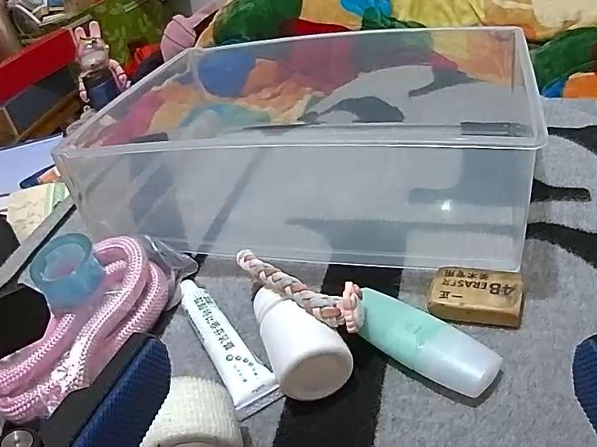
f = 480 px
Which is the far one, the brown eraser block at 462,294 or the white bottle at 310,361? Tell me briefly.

Looks like the brown eraser block.

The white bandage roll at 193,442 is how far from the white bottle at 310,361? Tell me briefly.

~0.051 m

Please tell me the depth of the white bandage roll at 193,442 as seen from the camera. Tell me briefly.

0.133 m.

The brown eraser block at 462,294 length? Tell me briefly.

close to 0.040 m

